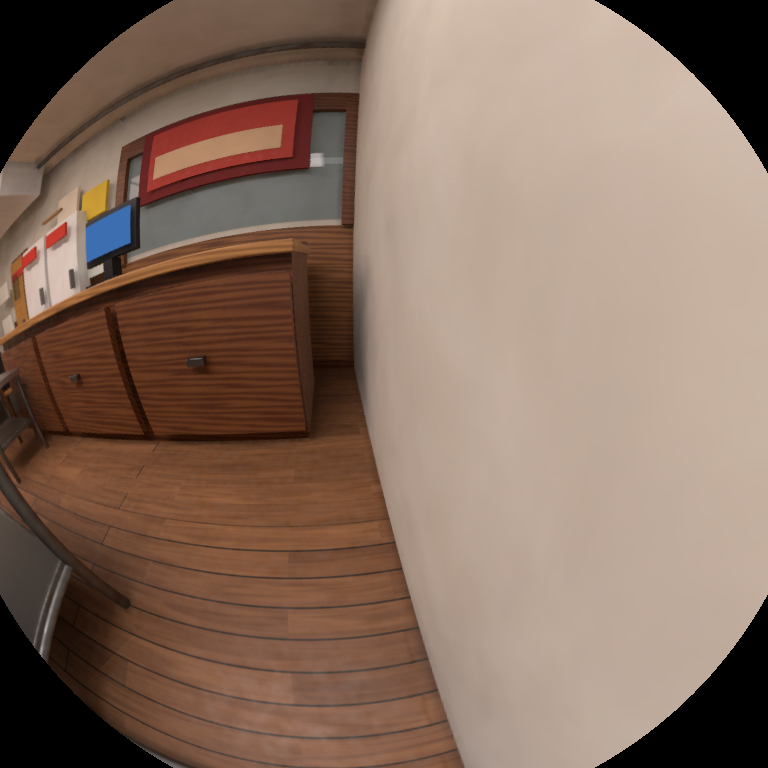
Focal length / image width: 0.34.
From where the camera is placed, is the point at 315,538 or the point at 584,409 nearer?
the point at 584,409

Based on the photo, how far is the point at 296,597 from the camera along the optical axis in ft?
2.153

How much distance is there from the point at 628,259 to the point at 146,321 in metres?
1.547

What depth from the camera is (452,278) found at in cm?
34.5

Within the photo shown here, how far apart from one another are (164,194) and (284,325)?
1.975m

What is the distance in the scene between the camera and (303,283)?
4.883 feet

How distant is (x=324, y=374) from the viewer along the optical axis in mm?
2239

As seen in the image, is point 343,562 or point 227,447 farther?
point 227,447

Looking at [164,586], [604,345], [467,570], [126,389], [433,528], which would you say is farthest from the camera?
[126,389]

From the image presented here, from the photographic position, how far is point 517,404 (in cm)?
23.1

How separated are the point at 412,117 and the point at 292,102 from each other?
1983mm

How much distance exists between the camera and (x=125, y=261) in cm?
142.4

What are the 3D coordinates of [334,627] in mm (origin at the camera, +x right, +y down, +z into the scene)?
(-157, 772, 574)

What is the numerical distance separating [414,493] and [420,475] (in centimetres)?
8.7

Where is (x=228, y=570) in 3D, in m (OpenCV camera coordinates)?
(-0.583, 0.699, 0.693)

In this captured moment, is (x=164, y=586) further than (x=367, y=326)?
No

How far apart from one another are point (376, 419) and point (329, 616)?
83.8cm

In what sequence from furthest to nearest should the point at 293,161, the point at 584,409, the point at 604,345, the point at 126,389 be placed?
the point at 293,161, the point at 126,389, the point at 584,409, the point at 604,345

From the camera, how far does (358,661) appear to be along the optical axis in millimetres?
470

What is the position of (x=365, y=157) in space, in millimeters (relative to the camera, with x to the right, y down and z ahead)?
(-101, -1240, 1069)

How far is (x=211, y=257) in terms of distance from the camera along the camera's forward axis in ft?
2.911

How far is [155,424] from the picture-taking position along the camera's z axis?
113.2cm

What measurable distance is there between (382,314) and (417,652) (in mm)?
1127
